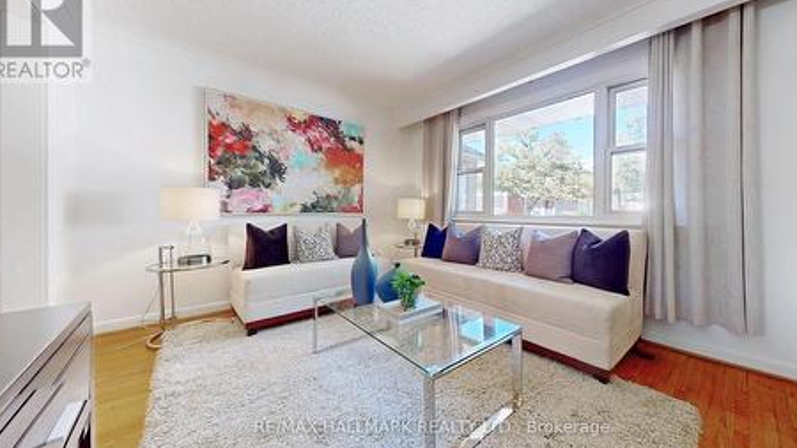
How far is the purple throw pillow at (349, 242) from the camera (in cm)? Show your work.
Edges: (341, 223), (341, 257)
Actual span ~ 36.1 cm
Apparent span = 257 - 223 = 34 px
Focal length ~ 320 px
Depth = focal length * actual span / apparent span = 320 * 36.1 / 34 = 339.8 cm
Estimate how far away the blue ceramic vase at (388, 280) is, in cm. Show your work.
Edges: (394, 263), (391, 301)
Actual span ~ 23.2 cm
Apparent span = sqrt((394 - 391)**2 + (301 - 263)**2) = 38 px
Depth = focal length * actual span / apparent span = 320 * 23.2 / 38 = 195.4 cm
